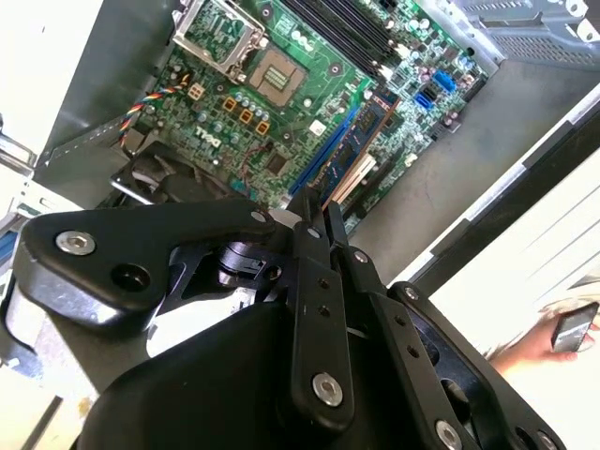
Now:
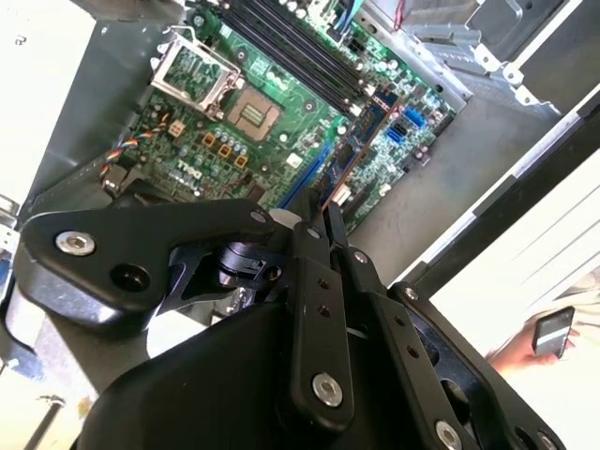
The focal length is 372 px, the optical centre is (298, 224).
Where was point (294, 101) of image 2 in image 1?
[320, 64]
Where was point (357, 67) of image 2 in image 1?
[387, 26]
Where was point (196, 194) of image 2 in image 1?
[214, 163]
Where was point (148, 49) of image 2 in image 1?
[170, 1]
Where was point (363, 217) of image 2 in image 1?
[387, 190]
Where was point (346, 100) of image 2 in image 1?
[374, 62]
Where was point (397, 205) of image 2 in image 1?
[425, 175]
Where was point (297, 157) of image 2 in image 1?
[321, 125]
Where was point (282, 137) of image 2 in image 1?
[306, 102]
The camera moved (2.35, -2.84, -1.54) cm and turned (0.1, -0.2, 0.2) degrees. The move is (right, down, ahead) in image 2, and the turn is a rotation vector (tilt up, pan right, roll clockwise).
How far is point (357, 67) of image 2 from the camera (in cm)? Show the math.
Same point in image 1: (387, 26)
Lens distortion: small
Without the rotation = (387, 26) rotated by (-0.1, 0.2, -0.2) degrees = (388, 26)
Disparity in y = 26 - 67 = -41 px
Pixels from centre = 26 - 224 = -198 px
Depth = (focal length · move down - pixels from centre · move ahead) / disparity = (372 · (-2.84) - (-198) · (-1.54)) / (-41) = (-1056.48 - 304.92) / (-41) = -1361.4 / (-41) = 33.2 cm
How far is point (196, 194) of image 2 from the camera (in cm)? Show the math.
Same point in image 1: (214, 163)
Lens distortion: small
Without the rotation = (214, 163) rotated by (-0.1, 0.2, -0.2) degrees = (215, 164)
Disparity in y = 164 - 194 = -30 px
Pixels from centre = 164 - 224 = -60 px
Depth = (focal length · move down - pixels from centre · move ahead) / disparity = (372 · (-2.84) - (-60) · (-1.54)) / (-30) = (-1056.48 - 92.4) / (-30) = -1148.88 / (-30) = 38.3 cm
